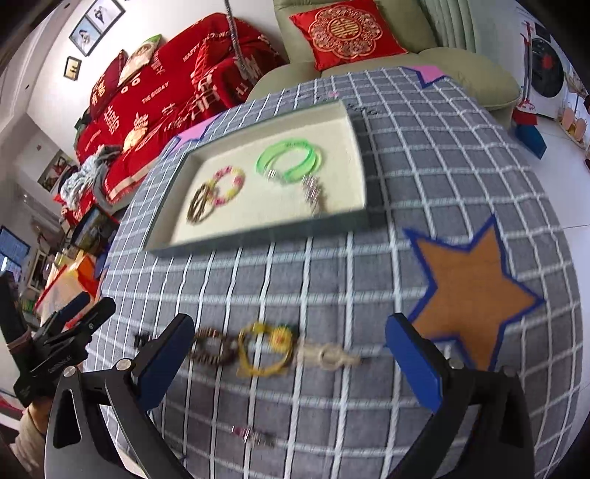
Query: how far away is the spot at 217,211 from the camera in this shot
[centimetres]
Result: 28.6 cm.
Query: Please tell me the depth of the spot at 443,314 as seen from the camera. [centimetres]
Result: 14.0 cm.
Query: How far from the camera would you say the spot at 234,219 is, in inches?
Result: 10.5 in.
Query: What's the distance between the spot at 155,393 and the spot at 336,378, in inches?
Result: 5.1 in.
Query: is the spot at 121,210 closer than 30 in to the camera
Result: No.
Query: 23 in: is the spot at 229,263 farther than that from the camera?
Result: No.
